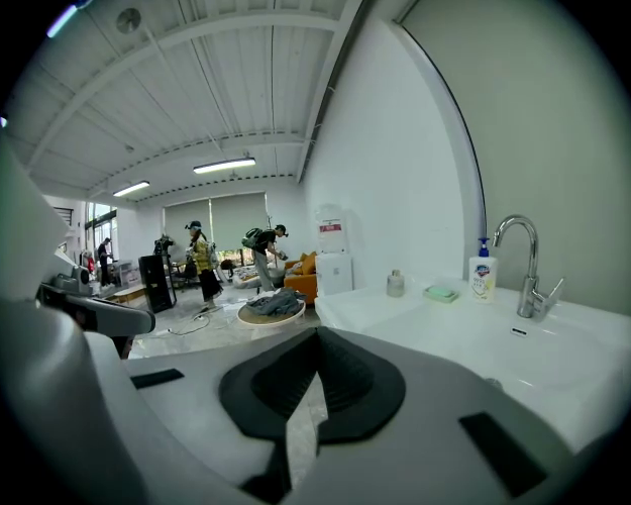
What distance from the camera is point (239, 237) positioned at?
4.119 meters

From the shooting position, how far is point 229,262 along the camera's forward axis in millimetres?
4063

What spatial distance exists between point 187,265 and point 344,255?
4459mm

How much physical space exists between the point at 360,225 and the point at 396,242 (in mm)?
442

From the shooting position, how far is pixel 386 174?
2.676 feet

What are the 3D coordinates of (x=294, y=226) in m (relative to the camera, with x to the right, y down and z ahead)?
(-0.599, -0.728, 4.246)

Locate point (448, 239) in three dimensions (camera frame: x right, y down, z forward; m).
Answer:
(0.529, -0.051, 0.490)

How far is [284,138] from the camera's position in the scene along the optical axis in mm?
2249

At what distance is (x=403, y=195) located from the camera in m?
0.713

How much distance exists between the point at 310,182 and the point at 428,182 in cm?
284.0

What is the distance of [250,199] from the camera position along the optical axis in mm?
4044

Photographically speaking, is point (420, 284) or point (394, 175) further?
point (394, 175)

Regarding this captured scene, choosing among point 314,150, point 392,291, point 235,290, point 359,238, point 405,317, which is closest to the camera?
point 405,317

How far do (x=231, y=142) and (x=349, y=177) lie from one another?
2.239 meters

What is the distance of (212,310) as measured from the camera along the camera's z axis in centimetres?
222.8

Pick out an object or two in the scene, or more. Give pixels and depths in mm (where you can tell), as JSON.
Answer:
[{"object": "green soap dish", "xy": [438, 294], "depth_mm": 450}, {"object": "chrome faucet", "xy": [528, 296]}, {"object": "pump bottle", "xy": [483, 277]}, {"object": "small grey bottle", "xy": [396, 283], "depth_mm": 537}]

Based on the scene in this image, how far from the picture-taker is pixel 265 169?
3.484 metres

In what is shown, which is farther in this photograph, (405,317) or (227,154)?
(227,154)
